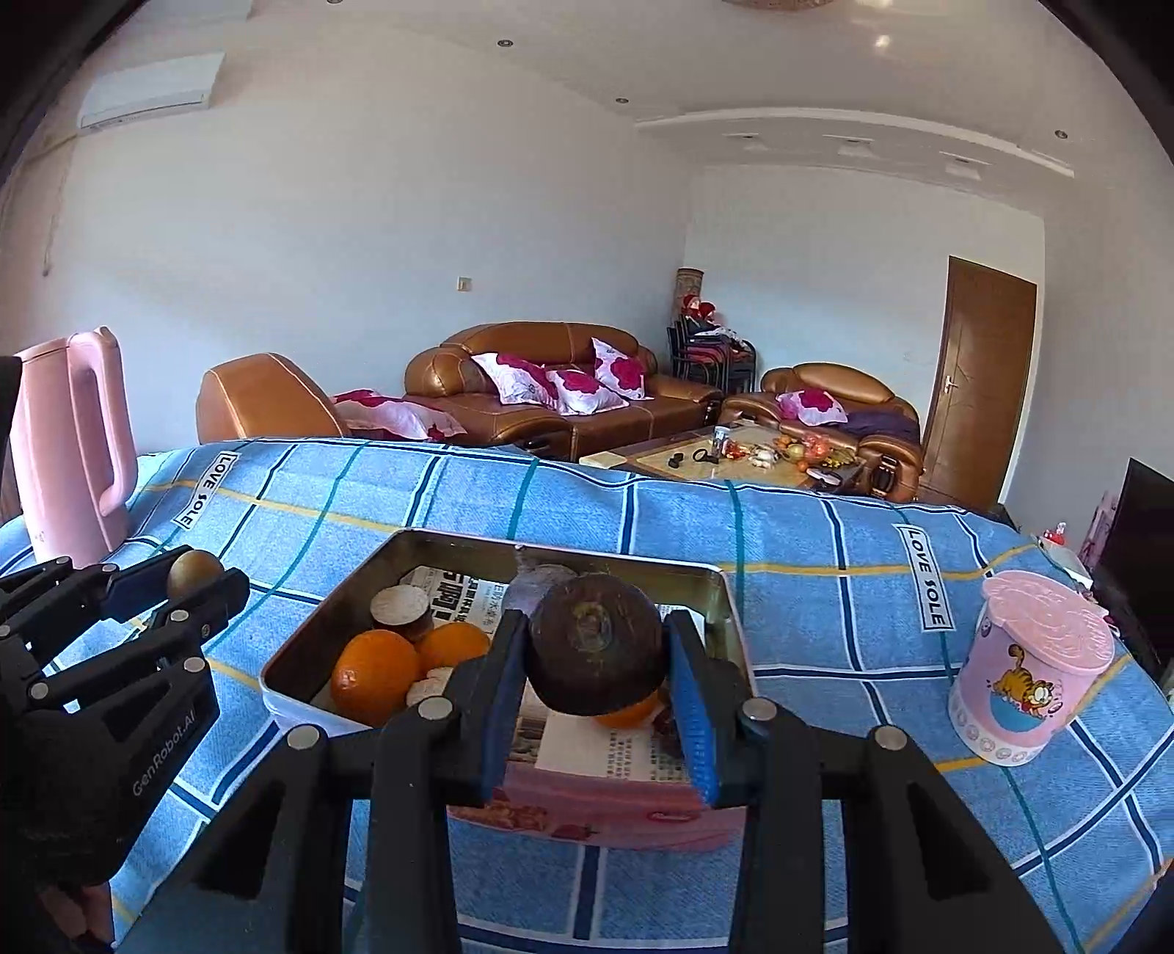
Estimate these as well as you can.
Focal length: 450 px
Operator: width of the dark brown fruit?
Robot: roughly 34 millimeters
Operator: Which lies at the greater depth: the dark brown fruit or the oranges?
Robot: the oranges
